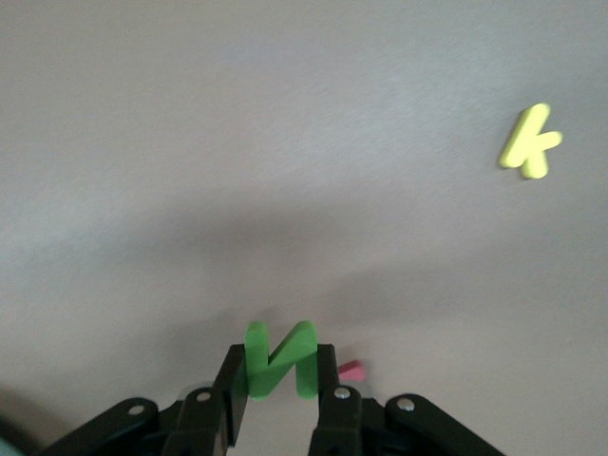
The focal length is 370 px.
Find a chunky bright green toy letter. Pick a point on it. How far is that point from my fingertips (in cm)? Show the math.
Where the fingertips would meet: at (281, 363), depth ~ 16.4 cm
Chunky bright green toy letter: at (296, 351), depth ~ 14.4 cm
Ahead = object depth - fingertip depth = 14.4 - 16.4 = -2.0 cm
Right of the fingertips ~ 0.7 cm
Down from the fingertips ~ -1.2 cm
Distance = sqrt(ahead**2 + right**2 + down**2) = sqrt((-2.0)**2 + 0.7**2 + (-1.2)**2) = 2.4 cm
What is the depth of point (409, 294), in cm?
20.7
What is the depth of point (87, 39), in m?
0.19
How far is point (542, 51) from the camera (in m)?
0.19
